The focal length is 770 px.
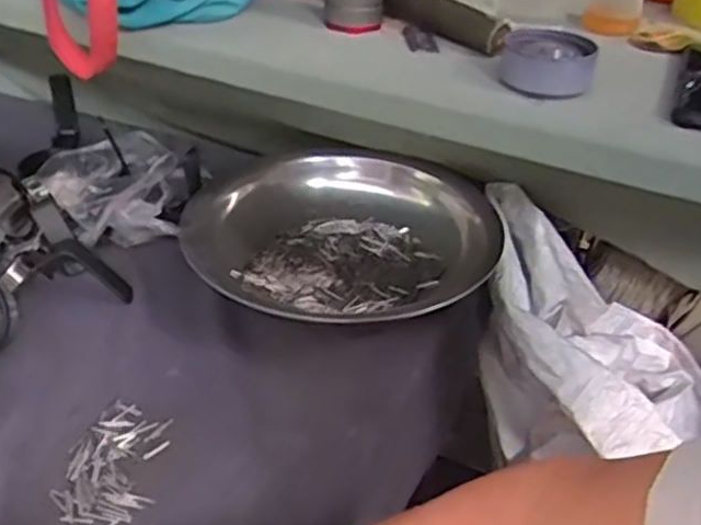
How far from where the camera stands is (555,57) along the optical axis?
1.842 feet

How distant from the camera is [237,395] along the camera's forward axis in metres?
0.54

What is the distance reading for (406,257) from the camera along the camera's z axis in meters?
0.69

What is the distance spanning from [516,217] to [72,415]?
418 millimetres

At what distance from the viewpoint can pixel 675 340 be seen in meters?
0.79

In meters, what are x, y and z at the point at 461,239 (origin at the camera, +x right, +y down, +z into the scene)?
(0.096, -0.020, 0.662)

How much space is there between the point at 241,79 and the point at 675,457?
424 mm

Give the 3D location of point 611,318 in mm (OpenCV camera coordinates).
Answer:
(264, 57, 775)

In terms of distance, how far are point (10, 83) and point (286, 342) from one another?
60.0 centimetres

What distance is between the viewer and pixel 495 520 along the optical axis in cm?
36.0

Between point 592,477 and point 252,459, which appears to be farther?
point 252,459

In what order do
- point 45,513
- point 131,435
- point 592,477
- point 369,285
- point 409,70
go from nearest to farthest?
point 592,477 → point 45,513 → point 131,435 → point 409,70 → point 369,285

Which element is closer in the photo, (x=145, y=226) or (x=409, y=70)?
(x=409, y=70)

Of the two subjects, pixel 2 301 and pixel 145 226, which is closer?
pixel 2 301

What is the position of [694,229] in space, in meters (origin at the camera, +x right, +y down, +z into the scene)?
(0.274, -0.026, 0.608)

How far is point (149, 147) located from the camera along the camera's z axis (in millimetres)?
698

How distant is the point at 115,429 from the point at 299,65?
0.30m

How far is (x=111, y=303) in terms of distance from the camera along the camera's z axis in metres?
0.63

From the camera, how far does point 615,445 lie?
65.3 centimetres

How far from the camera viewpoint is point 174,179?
2.234 feet

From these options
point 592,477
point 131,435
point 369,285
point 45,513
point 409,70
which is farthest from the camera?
point 369,285

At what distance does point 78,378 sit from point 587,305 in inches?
18.29

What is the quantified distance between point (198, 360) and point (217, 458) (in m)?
0.09
